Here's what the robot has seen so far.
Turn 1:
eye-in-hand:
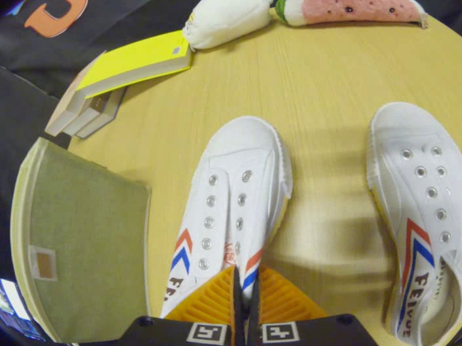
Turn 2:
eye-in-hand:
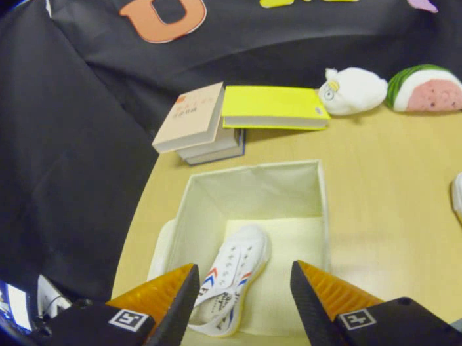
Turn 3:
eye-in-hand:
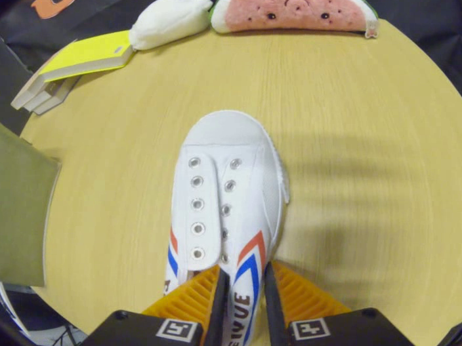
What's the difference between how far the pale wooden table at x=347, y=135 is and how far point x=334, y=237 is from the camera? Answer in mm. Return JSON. {"estimate_mm": 31}
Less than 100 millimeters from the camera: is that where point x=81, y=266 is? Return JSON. {"estimate": false}
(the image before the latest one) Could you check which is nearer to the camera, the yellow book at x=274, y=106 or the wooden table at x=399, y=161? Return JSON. {"estimate": "wooden table"}
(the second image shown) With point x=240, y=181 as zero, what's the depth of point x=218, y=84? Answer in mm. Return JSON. {"estimate_mm": 324}
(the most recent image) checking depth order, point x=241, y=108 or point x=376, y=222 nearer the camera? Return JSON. {"estimate": "point x=376, y=222"}
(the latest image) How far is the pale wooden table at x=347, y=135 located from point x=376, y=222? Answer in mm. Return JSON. {"estimate_mm": 96}
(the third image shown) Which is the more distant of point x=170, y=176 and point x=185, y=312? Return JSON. {"estimate": "point x=170, y=176"}
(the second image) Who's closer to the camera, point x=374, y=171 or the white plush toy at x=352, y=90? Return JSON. {"estimate": "point x=374, y=171"}
